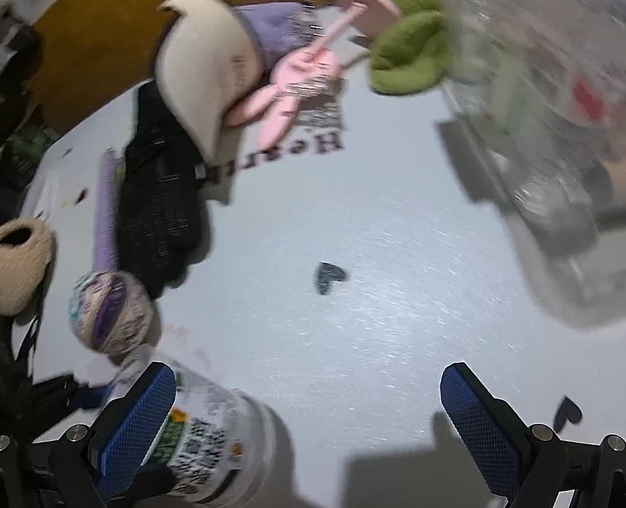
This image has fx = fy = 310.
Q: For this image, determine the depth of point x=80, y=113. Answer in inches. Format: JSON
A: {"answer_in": 34.7}
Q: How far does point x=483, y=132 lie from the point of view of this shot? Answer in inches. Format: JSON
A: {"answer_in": 9.0}
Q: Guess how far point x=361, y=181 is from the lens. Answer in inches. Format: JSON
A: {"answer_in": 10.1}
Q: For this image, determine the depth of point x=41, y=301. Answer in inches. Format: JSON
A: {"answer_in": 12.3}
